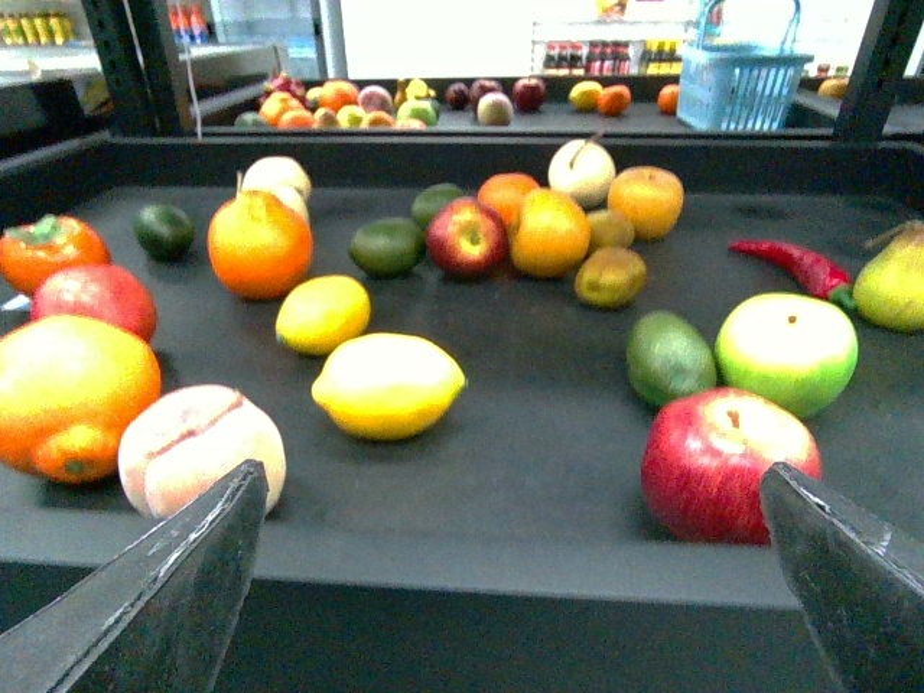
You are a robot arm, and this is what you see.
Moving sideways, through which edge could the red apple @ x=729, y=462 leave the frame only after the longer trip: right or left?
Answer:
Left.
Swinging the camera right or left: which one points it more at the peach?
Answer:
Left.
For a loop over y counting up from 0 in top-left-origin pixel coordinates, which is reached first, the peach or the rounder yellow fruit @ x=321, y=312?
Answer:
The rounder yellow fruit.
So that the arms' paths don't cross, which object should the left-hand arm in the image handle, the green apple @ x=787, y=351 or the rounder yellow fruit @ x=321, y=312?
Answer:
The rounder yellow fruit.
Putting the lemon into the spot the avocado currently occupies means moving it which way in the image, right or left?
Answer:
Right.
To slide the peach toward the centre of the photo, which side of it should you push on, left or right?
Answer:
Left.
